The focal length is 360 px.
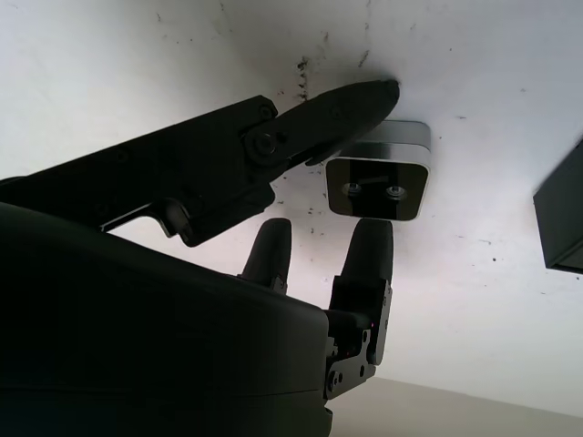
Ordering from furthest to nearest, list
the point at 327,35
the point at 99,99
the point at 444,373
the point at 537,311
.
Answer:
the point at 444,373 > the point at 537,311 > the point at 99,99 > the point at 327,35

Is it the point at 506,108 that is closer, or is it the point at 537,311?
the point at 506,108

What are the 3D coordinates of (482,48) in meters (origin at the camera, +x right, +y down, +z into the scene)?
(0.061, -0.057, 0.118)

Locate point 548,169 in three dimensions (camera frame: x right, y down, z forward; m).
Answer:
(0.109, -0.022, 0.154)

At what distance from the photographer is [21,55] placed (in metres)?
0.164

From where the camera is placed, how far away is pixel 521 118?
13.7 centimetres

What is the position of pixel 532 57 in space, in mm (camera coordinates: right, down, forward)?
(77, -54, 117)

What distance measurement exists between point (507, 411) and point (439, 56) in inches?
25.30

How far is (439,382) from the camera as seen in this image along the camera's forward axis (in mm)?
552

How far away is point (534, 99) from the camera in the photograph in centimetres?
12.9

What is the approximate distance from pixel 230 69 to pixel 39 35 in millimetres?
86

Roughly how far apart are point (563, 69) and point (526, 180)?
0.057m

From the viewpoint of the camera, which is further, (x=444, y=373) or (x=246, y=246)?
(x=444, y=373)

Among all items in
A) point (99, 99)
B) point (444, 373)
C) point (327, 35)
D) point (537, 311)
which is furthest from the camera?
point (444, 373)

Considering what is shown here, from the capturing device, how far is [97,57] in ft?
0.513

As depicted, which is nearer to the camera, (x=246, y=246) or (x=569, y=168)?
(x=569, y=168)

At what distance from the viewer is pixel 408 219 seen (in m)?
0.167

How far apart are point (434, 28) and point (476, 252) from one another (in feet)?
0.492

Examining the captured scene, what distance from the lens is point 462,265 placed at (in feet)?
0.782

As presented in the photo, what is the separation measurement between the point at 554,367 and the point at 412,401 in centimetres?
31.0

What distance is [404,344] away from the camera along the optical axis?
417 millimetres

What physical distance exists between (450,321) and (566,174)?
0.218m

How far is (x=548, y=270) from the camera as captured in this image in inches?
8.74
